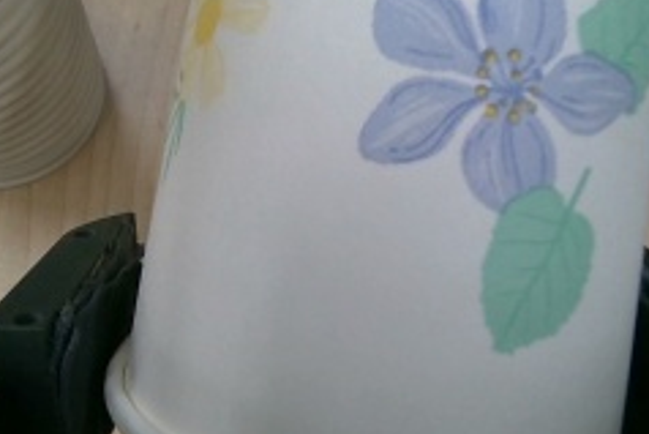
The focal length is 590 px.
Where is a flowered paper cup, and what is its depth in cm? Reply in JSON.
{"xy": [383, 257], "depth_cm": 6.2}
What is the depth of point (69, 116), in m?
0.18
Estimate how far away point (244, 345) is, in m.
0.07
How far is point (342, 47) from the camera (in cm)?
6.2
